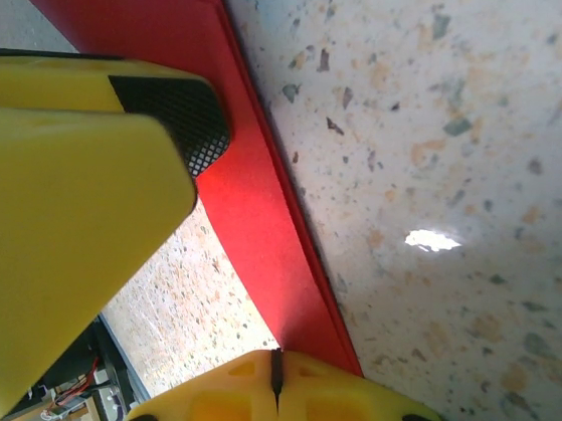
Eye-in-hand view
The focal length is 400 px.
What's the camera's distance to the spot at pixel (119, 78)? [inches] Return JSON. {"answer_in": 3.0}
distance the spot at pixel (2, 83) and the paper located at (252, 202)
[inches] Return JSON. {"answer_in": 2.0}
What distance is the spot at pixel (170, 104) from the camera at? [inches] Return JSON. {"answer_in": 3.1}
the depth at the paper located at (252, 202)? [inches] Return JSON. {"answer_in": 3.4}
quick q: the spot at pixel (315, 178) under 5 inches from the cam? Return JSON. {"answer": true}
Taking depth into account, what's the distance between the spot at pixel (303, 189) and the spot at pixel (298, 370)? [inches] Return JSON. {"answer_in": 1.4}
Range to the spot at pixel (303, 189)? [inches] Return JSON. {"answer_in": 3.0}
